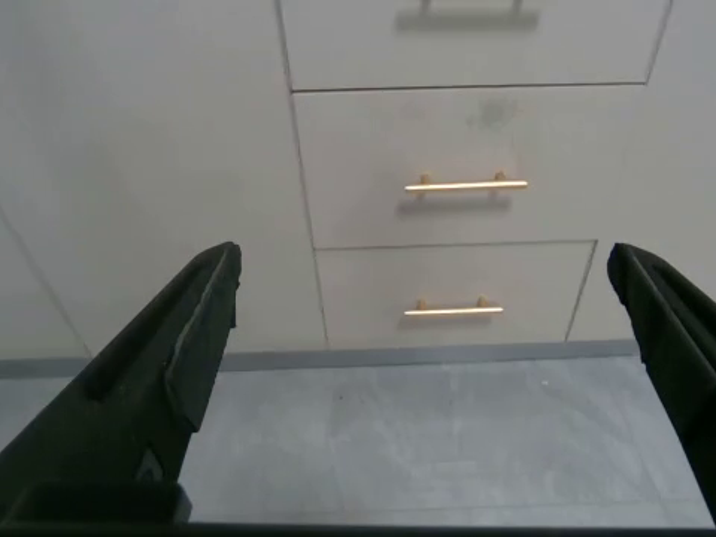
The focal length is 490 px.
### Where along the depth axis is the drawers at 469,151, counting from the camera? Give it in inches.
23.0

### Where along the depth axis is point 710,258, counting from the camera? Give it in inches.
27.7

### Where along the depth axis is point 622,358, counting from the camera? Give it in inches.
35.8

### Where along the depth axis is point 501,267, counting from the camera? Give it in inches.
27.5

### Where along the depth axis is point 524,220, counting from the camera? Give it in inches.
25.4

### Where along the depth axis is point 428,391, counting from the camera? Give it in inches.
34.0

